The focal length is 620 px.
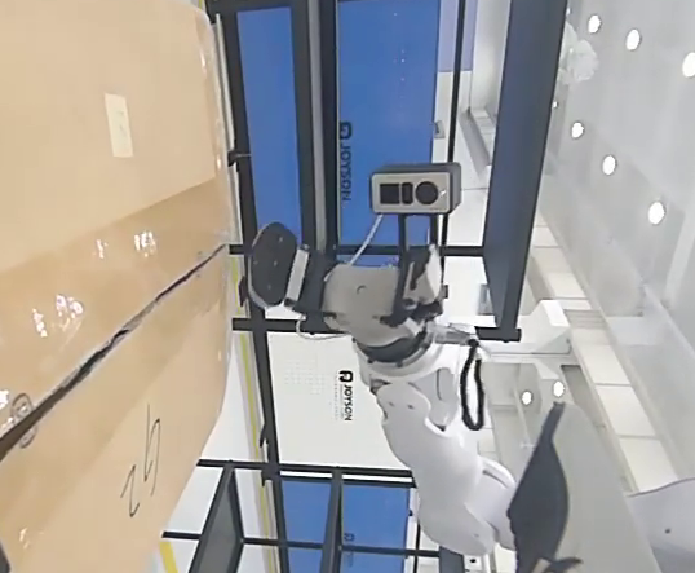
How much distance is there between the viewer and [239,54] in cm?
309.2

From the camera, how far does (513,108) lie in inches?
44.16

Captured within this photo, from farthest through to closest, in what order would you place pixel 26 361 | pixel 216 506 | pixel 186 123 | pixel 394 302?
pixel 216 506
pixel 394 302
pixel 186 123
pixel 26 361

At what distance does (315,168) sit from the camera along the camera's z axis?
105.0cm

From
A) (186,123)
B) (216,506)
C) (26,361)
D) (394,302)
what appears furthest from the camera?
(216,506)

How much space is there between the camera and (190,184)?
322mm

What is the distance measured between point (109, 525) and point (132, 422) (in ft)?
0.142

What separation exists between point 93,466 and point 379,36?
3.021 meters

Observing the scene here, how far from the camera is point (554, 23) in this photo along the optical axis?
0.921m

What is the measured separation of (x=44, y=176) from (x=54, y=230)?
0.62 inches

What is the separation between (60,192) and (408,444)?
1.655ft

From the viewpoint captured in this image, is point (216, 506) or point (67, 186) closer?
point (67, 186)

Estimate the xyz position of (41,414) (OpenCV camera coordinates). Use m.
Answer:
(-0.088, 0.036, 0.166)

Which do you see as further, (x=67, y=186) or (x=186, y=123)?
(x=186, y=123)

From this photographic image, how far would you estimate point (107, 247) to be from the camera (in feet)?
0.705

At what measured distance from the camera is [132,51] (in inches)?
9.49

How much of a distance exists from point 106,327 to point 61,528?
0.072 meters

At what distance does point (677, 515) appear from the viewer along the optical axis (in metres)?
0.621

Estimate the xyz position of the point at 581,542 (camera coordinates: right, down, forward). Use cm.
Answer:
(3.3, 3.6, 8.9)

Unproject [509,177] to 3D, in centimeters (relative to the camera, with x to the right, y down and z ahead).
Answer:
(26.9, -17.9, 113.4)

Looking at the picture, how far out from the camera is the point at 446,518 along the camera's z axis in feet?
2.156

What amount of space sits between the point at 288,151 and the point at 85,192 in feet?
10.238
